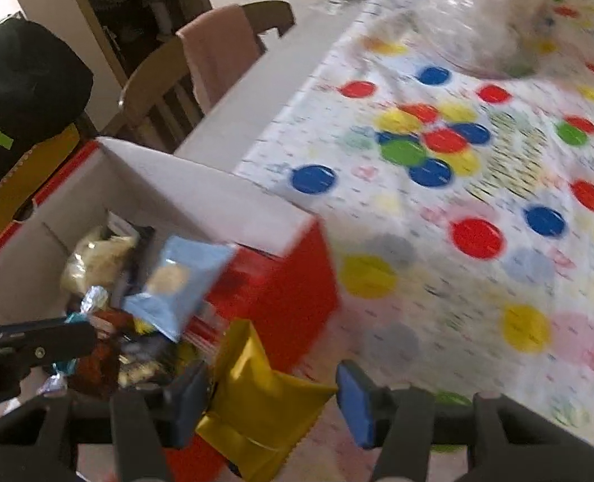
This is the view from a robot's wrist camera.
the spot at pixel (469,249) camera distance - 34.3 cm
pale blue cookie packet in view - yep
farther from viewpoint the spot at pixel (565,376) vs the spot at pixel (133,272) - the spot at pixel (133,272)
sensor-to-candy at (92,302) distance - 32.3 cm
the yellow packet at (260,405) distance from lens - 13.2 cm
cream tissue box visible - nope
